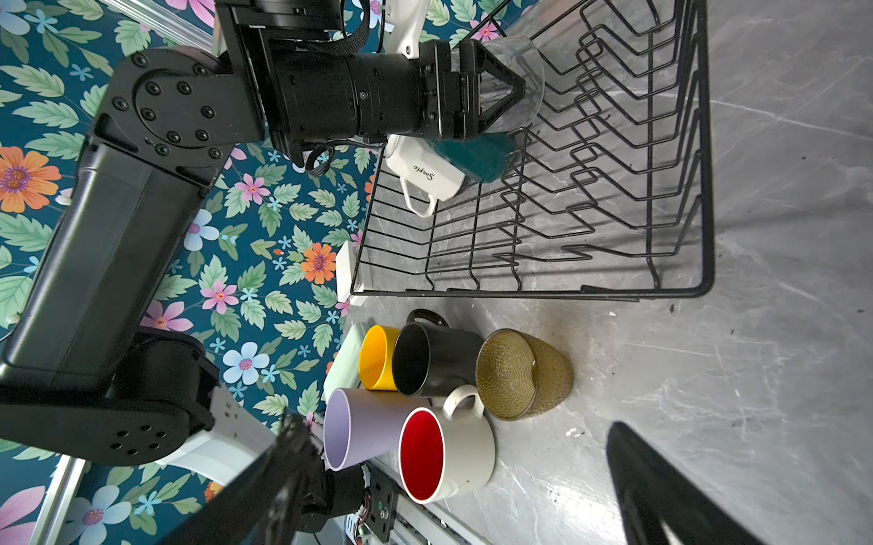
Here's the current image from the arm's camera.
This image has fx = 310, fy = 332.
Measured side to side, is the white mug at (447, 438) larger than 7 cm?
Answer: yes
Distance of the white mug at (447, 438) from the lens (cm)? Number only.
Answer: 30.7
